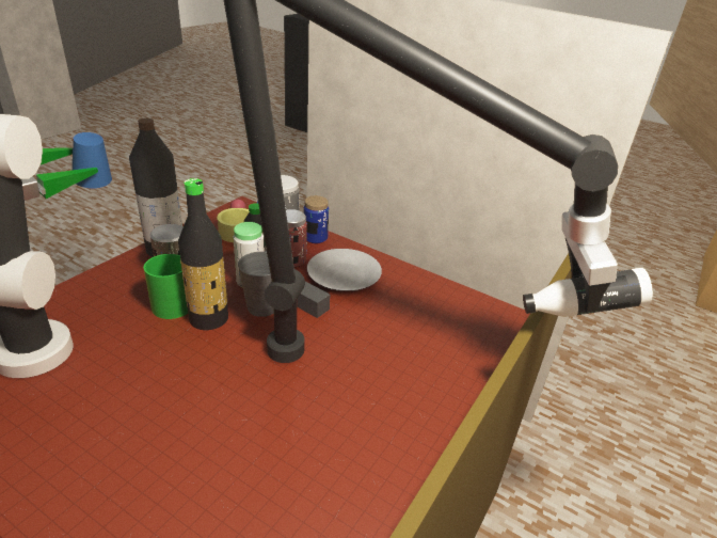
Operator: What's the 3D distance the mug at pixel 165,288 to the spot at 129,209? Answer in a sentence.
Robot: The distance is about 1.872 m.
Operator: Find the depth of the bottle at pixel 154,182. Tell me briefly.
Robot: Maybe 1.175 m.
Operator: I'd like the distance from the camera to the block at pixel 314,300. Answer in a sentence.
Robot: It's about 1.117 m away.
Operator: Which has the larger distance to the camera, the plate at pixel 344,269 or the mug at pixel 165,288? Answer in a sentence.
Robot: That's the plate.
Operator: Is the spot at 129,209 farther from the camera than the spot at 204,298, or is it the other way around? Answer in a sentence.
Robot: The spot at 129,209 is the more distant one.
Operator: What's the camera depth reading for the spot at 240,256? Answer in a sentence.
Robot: It's roughly 1.153 m from the lens.
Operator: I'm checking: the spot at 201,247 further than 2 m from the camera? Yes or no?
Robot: No.
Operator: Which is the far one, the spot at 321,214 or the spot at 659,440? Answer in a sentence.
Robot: That would be the spot at 659,440.
